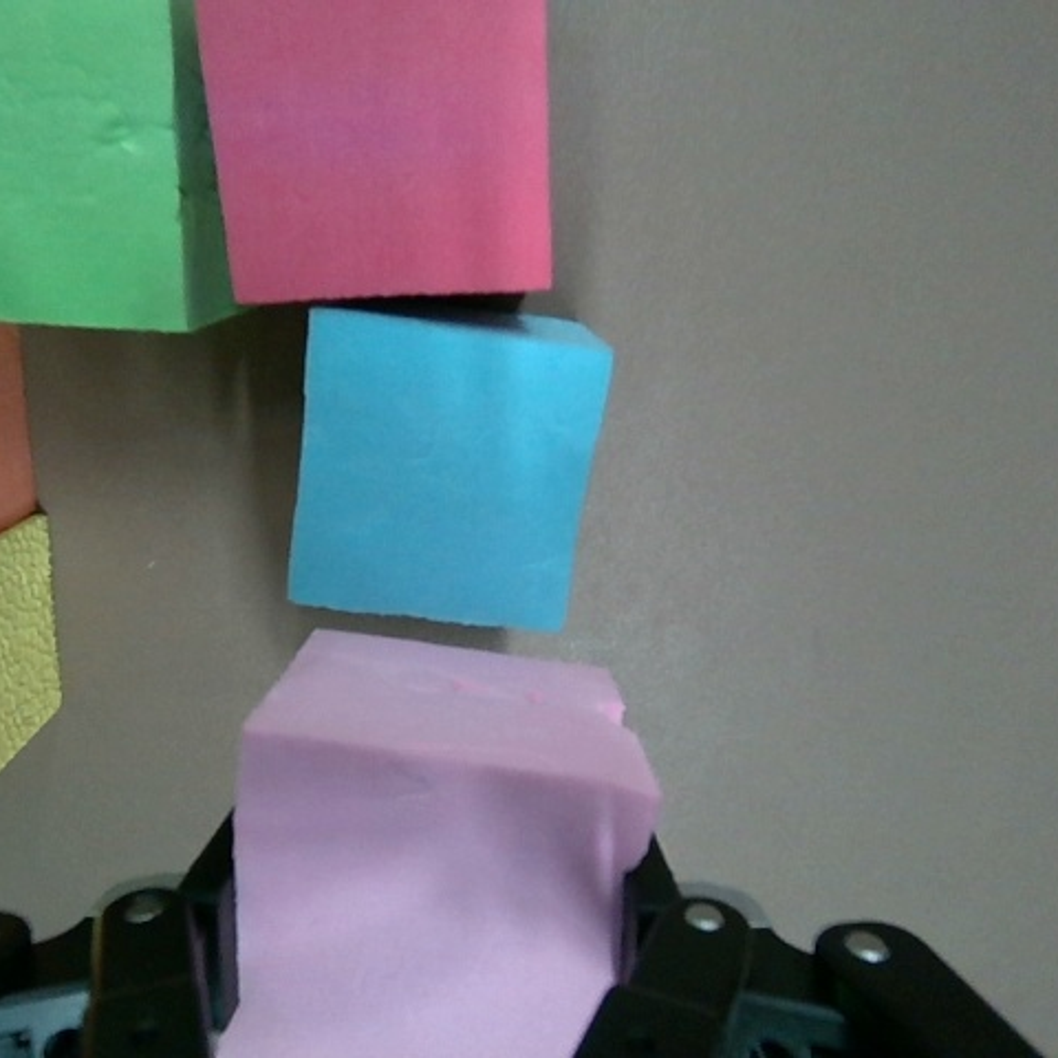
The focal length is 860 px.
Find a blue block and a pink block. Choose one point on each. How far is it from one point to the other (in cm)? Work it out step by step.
Blue block: at (448, 466), depth: about 17.1 cm
Pink block: at (433, 862), depth: about 12.4 cm
Difference in the image plane: about 6.2 cm
Depth difference = 17.1 - 12.4 = 4.7 cm
Straight-line distance = sqrt(difference in the image plane^2 + depth difference^2) = sqrt(6.2^2 + 4.7^2) = 7.8 cm
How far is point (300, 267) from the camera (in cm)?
15.7
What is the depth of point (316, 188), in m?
0.15
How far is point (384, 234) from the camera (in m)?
0.15
